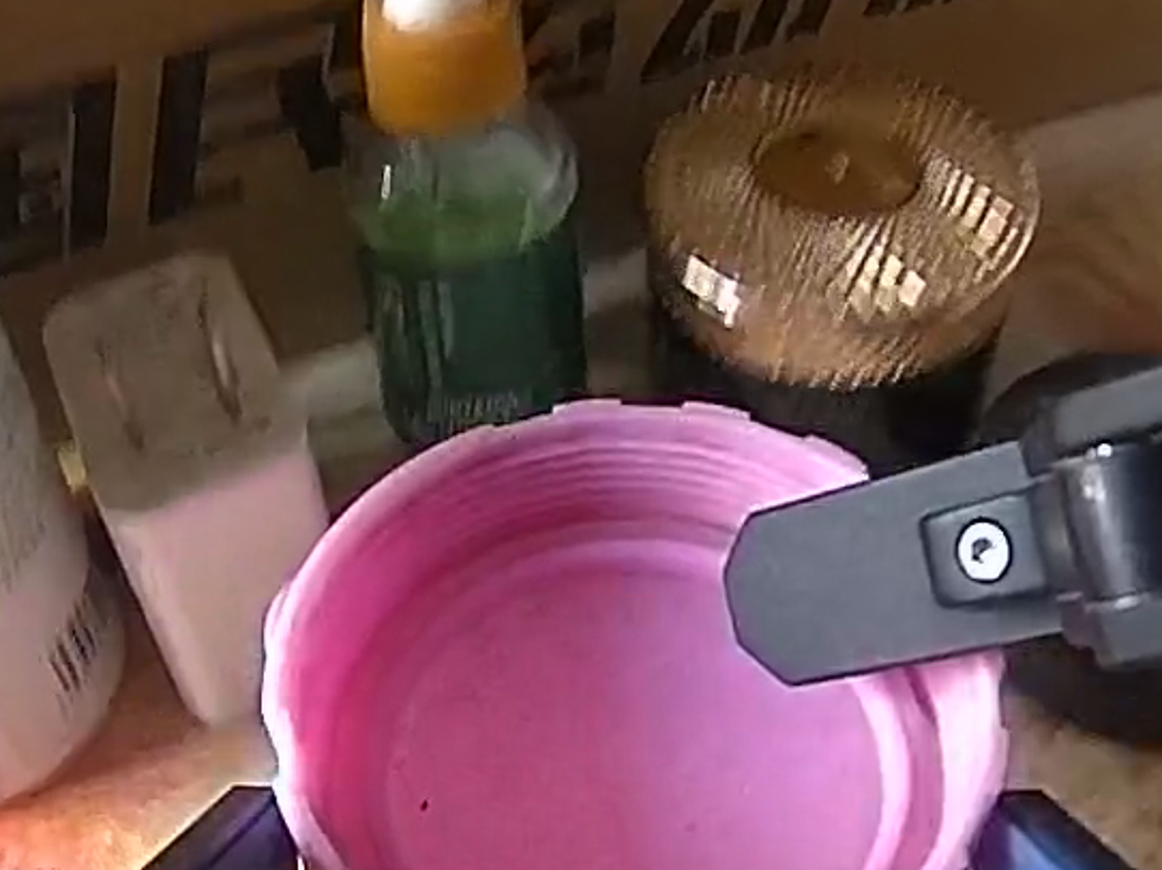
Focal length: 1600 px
Of right or left, which half of the picture lacks the gold round lid?
left

Of the gold round lid and the small bottle at (x=462, y=185), how many sit further left in the photo than the small bottle at (x=462, y=185): none or one?
none

